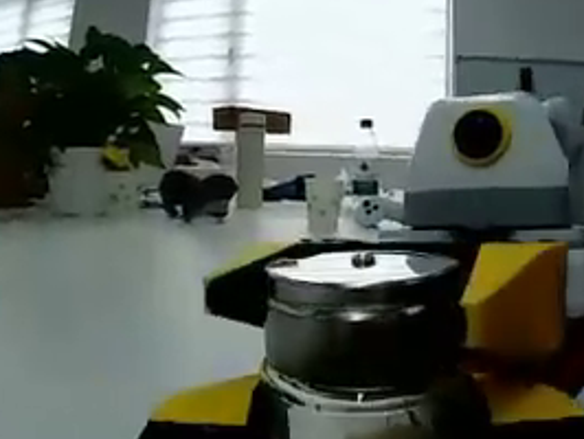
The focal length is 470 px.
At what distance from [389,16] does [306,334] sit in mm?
2423

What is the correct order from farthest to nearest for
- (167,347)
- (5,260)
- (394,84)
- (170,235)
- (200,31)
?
(200,31) > (394,84) > (170,235) > (5,260) > (167,347)

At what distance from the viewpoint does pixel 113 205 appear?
748 mm

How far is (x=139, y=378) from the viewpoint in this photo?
0.715 ft

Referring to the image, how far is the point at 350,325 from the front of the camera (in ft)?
0.281

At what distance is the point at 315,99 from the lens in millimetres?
2384

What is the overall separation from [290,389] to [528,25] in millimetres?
2271

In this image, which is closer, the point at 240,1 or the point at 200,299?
the point at 200,299

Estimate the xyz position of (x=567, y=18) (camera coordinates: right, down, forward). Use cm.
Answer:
(128.8, -95.3, 176.0)

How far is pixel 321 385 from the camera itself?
89mm

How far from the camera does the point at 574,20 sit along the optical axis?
1.748 m

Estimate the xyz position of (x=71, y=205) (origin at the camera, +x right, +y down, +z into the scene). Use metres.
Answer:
(-0.368, -0.016, 0.704)

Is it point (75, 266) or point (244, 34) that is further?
point (244, 34)

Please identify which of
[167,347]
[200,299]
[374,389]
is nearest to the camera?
[374,389]

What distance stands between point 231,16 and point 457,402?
8.735 feet

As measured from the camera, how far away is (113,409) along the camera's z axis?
0.187 metres

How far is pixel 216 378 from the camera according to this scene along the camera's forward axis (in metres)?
0.226

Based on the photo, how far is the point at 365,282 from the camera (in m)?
0.087

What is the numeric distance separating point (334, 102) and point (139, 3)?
4.511ft

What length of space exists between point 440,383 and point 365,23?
2.430 metres

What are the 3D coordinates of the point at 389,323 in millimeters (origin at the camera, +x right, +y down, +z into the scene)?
(18, 20, 85)

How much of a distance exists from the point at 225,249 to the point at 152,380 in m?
0.297

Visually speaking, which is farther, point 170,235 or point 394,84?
point 394,84
